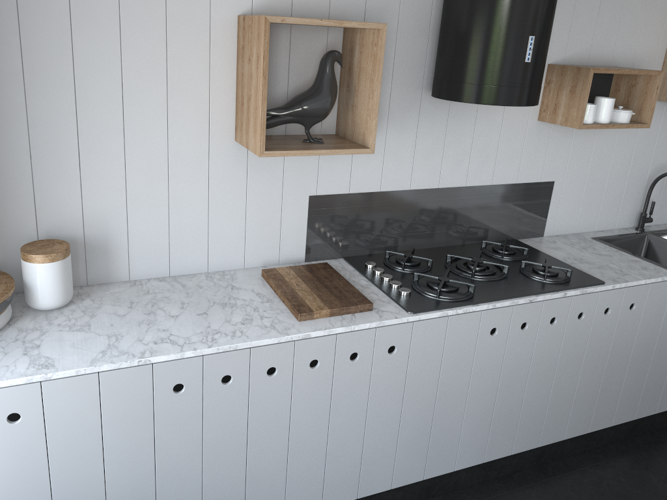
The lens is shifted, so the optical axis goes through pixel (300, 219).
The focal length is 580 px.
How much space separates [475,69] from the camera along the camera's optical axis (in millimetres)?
2109

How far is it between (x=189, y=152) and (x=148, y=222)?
30cm

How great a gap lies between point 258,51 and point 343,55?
48cm

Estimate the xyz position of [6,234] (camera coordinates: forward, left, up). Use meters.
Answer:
(1.99, 1.01, -0.05)

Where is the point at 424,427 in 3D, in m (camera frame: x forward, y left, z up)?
(2.26, -0.49, -0.82)

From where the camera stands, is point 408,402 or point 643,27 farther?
point 643,27

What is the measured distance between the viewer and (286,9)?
2.12 m

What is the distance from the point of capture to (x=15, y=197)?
1.96 metres

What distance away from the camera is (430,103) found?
2477 mm

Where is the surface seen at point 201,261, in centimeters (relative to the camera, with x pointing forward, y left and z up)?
(230, 39, -17)

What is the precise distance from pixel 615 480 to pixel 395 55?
83.6 inches

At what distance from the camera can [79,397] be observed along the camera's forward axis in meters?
1.66

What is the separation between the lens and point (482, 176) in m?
2.71

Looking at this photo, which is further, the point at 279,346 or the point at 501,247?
the point at 501,247

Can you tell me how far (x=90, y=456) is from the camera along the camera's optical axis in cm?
174

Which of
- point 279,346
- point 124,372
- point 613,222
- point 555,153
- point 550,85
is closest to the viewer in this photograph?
point 124,372

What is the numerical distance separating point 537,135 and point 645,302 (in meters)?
0.89

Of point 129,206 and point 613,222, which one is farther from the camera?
point 613,222

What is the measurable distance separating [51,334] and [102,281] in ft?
1.26

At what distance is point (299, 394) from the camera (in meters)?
1.97

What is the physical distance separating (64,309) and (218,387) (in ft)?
1.99

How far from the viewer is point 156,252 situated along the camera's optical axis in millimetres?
2215

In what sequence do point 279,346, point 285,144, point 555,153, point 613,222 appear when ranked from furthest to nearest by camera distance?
point 613,222
point 555,153
point 285,144
point 279,346
